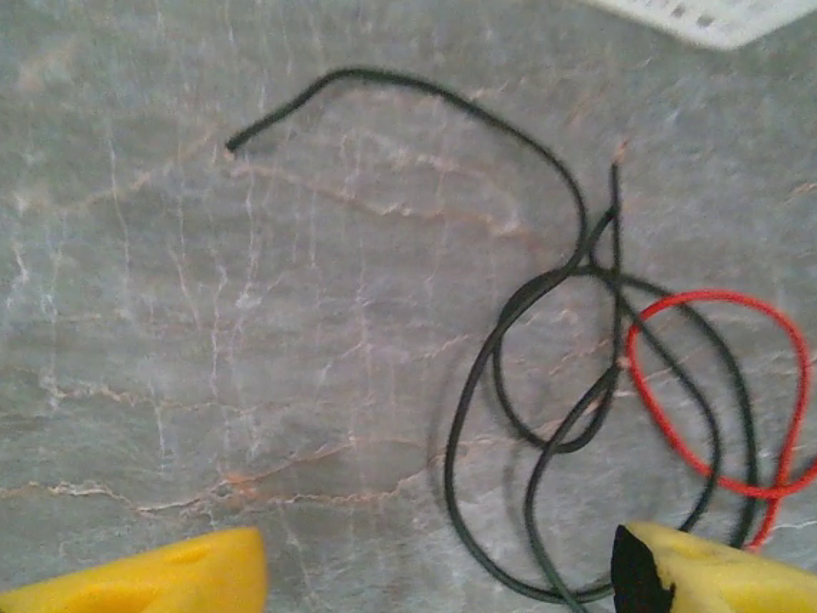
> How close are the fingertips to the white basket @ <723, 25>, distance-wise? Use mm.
About 230 millimeters.
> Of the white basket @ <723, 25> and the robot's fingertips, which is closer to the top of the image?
The white basket @ <723, 25>.
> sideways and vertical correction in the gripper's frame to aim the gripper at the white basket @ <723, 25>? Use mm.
Right: 110 millimeters, up: 89 millimeters.
